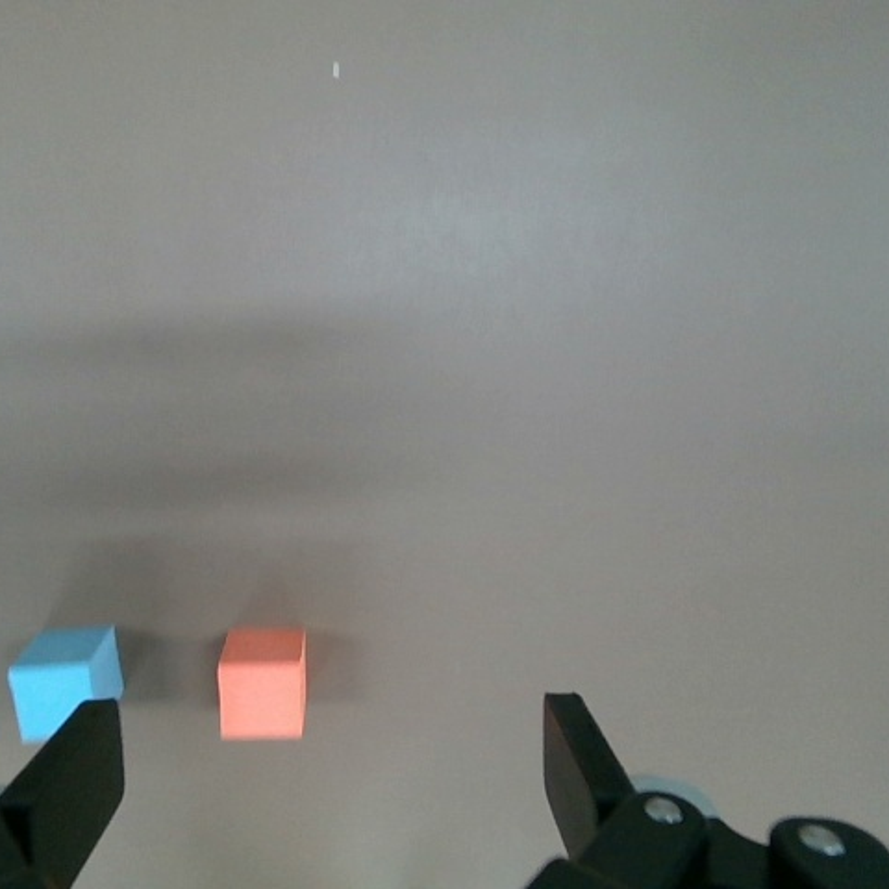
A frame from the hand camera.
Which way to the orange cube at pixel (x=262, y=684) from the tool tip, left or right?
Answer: left
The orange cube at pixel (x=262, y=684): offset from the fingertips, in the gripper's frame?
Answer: left 7.4 cm, then down 15.8 cm, then forward 35.3 cm
